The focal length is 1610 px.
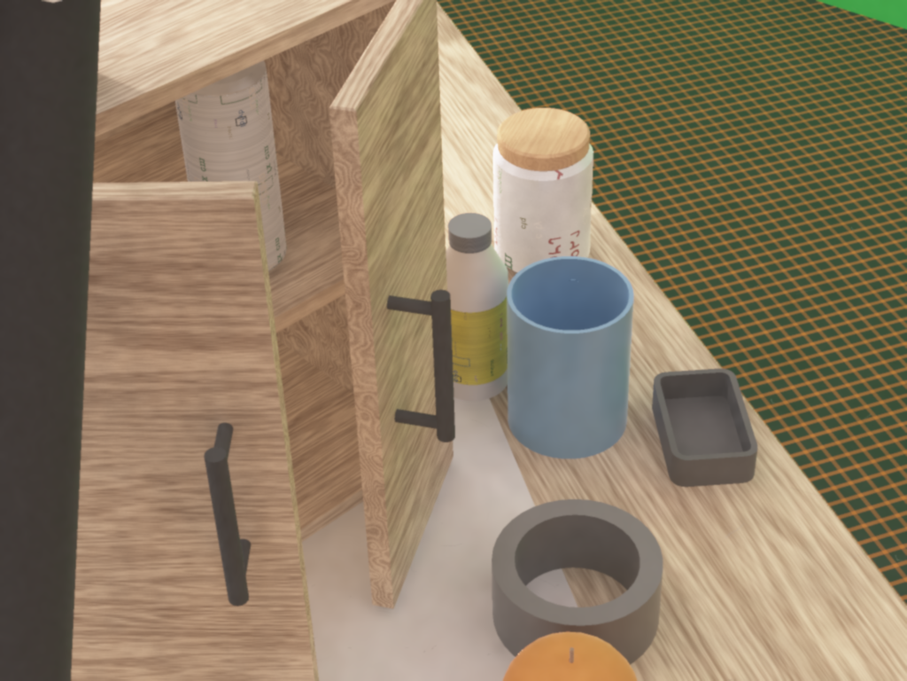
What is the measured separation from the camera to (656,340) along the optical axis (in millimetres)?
1215

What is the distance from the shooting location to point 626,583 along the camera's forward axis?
1.019m

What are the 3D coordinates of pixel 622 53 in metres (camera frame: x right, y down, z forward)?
(0.351, -0.596, 3.359)

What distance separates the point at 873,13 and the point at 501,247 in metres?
2.408

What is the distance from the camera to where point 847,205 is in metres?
2.912

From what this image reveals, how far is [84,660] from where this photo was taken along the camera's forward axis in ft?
3.062

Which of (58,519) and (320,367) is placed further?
(320,367)

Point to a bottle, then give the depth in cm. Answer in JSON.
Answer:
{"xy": [476, 309], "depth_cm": 111.3}

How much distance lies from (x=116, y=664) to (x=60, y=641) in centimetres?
24.8

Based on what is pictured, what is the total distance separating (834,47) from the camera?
3.355 metres

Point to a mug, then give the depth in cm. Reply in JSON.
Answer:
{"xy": [569, 368], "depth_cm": 106.6}

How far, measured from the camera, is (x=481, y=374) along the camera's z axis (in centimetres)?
115.1

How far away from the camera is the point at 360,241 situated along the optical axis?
833 millimetres

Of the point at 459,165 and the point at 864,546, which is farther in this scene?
the point at 864,546

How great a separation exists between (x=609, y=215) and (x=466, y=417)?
1799 millimetres

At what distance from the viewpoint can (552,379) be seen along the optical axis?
42.34 inches

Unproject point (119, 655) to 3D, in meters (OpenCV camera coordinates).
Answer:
(-0.193, 0.181, 0.930)

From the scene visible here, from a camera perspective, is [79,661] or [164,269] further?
[79,661]

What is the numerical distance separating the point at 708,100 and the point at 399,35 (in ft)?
8.021
